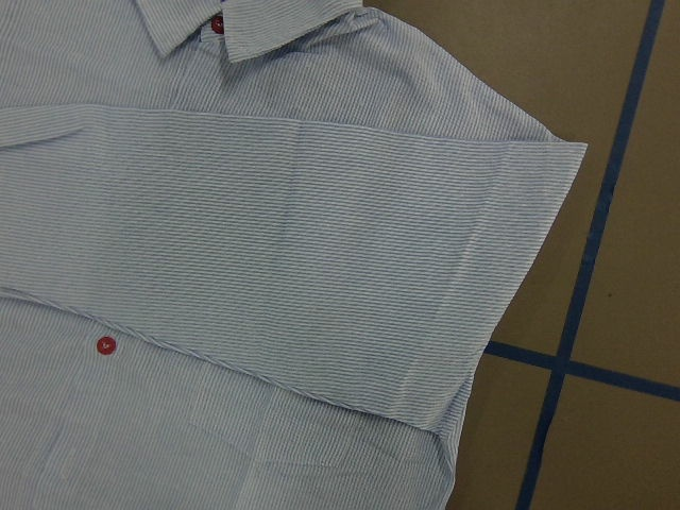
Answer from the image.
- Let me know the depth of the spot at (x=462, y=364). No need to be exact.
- 13 inches
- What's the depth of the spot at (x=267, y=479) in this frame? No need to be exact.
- 13 inches
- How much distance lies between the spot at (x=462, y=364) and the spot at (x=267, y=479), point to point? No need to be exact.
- 6 inches
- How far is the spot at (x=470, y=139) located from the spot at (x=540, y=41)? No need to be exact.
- 3 inches
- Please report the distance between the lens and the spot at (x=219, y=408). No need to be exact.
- 13 inches
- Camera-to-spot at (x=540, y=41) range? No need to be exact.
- 14 inches
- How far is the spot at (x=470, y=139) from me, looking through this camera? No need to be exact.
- 14 inches
